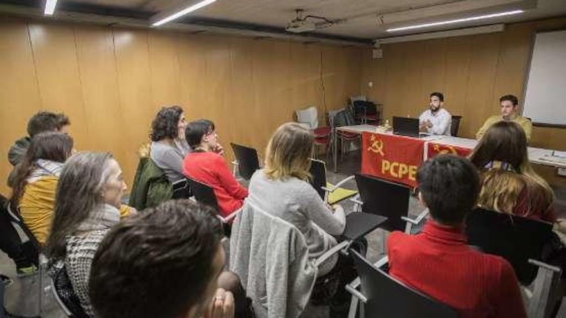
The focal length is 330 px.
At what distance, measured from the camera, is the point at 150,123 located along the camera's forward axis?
15.2ft

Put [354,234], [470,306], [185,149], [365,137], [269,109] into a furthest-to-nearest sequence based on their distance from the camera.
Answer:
[269,109] > [365,137] > [185,149] > [354,234] > [470,306]

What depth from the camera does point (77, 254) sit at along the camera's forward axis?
105cm

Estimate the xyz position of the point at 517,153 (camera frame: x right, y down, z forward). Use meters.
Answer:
(1.20, -0.03, 1.67)

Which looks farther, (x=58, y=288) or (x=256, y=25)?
(x=256, y=25)

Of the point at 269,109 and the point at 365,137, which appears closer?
the point at 365,137

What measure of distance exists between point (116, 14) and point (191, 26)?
891mm

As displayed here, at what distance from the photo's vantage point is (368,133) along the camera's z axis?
190 inches

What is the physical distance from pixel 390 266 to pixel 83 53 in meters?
4.25

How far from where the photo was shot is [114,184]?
137cm

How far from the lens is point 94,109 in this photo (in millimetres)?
4125

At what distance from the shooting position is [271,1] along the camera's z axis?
11.8 ft

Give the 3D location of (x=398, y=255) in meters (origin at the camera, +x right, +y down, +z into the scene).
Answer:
(0.41, 0.34, 1.15)

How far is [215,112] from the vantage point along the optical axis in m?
5.25

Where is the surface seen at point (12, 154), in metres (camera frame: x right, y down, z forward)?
(-2.30, -0.04, 2.77)

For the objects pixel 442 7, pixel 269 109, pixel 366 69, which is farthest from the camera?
pixel 366 69

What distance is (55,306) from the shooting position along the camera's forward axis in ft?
7.25

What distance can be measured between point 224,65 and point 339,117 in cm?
251

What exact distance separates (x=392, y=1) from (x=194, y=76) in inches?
115

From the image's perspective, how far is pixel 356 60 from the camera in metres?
7.40

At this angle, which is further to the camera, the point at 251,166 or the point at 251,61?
the point at 251,61

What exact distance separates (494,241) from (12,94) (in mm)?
4570

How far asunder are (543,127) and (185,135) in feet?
17.5
